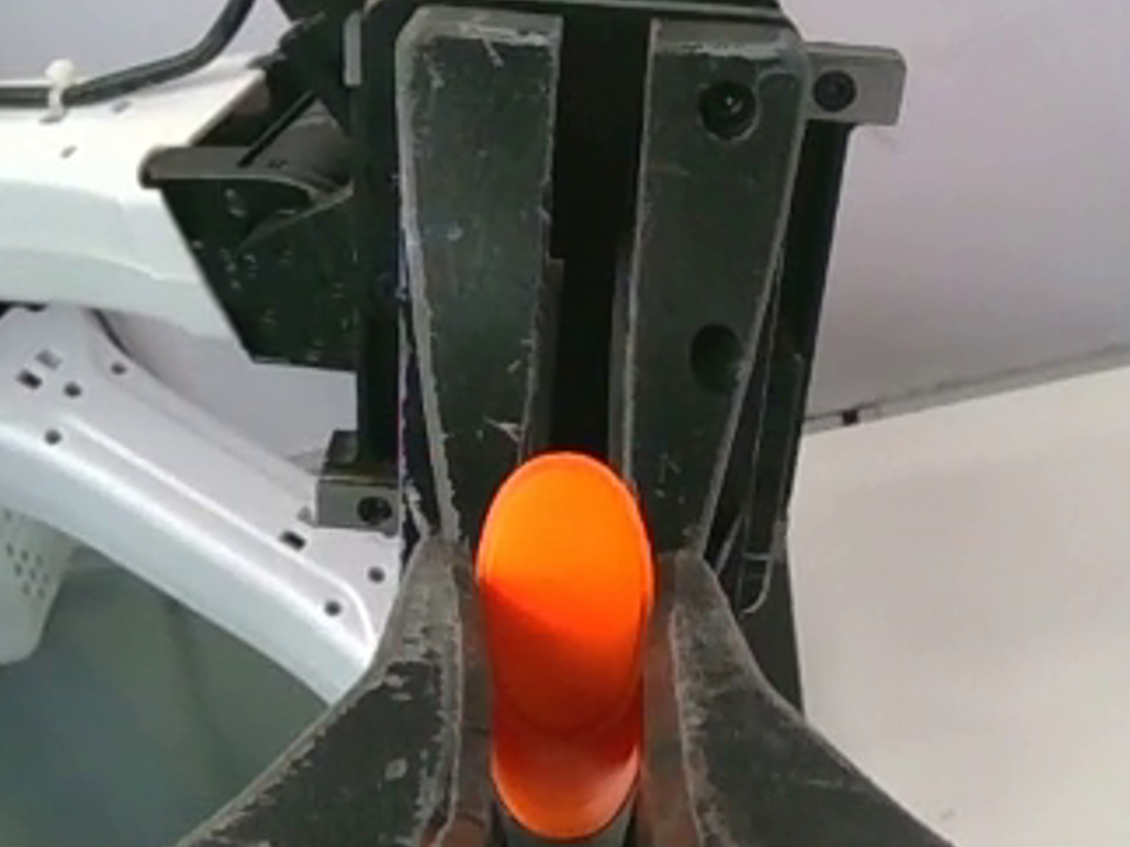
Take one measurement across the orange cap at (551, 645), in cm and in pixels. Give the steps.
Actual size ≈ 1.2 cm
Endpoints: (488, 645), (641, 645)
Size in the image = 641 - 488 = 153 px
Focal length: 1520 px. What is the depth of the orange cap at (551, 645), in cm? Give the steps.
Depth = focal length × actual size / size in the image = 1520 × 1.2 / 153 = 11.9 cm
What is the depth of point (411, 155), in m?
0.18
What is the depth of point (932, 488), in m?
0.64
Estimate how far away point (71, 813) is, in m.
0.67
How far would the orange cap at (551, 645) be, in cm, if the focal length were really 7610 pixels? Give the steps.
Depth = focal length × actual size / size in the image = 7610 × 1.2 / 153 = 59.7 cm
